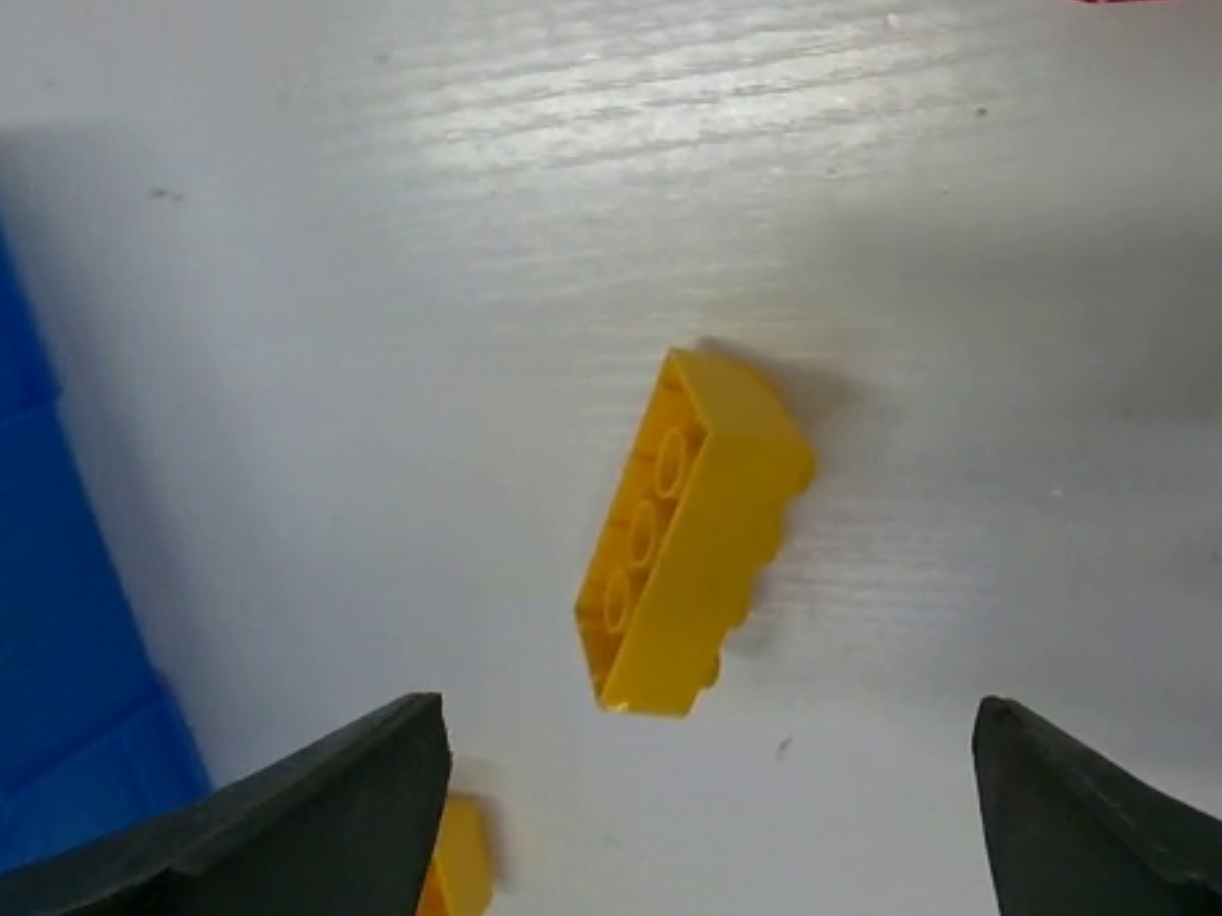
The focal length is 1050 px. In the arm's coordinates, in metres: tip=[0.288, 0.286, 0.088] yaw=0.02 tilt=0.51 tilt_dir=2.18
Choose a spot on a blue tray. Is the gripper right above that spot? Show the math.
Blue tray: at (27, 730)
Going straight down, the gripper lands at: (829, 536)
Offset right in the image: about -0.177 m
Offset up in the image: about -0.052 m
Image right, in the arm's axes = (cos(yaw), sin(yaw)) = (cos(0.02), sin(0.02)) = (1.000, 0.020)
Image up, in the arm's axes = (-sin(yaw), cos(yaw)) = (-0.020, 1.000)
Move = offset right * image right + offset up * image up = -0.177 * (1.000, 0.020) + (-0.052) * (-0.020, 1.000) = (-0.176, -0.056) m
Goal = tip + move = (0.288, 0.286) + (-0.176, -0.056) = (0.112, 0.230) m
Distance to move = sqrt((-0.176)^2 + (-0.056)^2) = 0.185 m
Lined up (within 0.02 m)? 0.185 >= 0.02, so no
